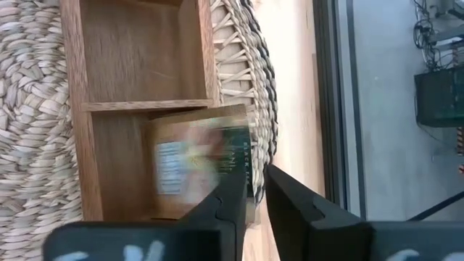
Query: How much further along its pointing direction must the tool tip go to reach the level of the brown wooden tray at (x=139, y=43)? Use m. Leave out the unit.
Result: 0.078
Query: For alignment with the brown wooden tray at (x=139, y=43), would you move the gripper left or right?
Result: left
